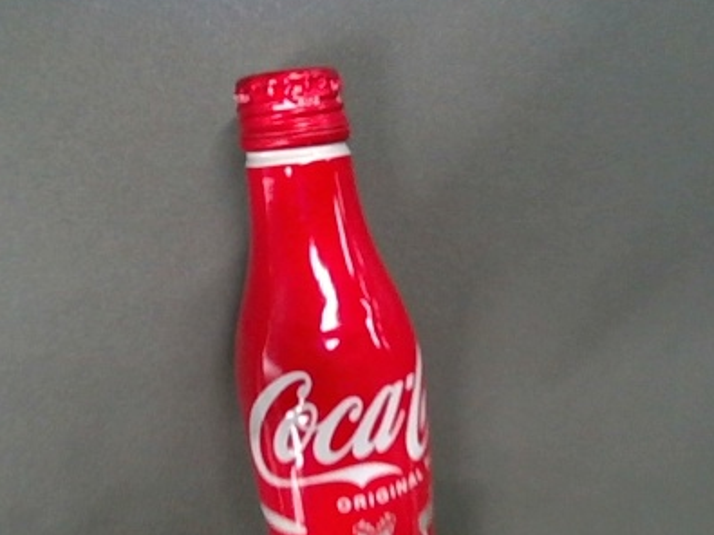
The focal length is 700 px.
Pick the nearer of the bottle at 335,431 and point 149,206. bottle at 335,431
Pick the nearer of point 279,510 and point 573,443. point 279,510
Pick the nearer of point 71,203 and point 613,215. point 71,203
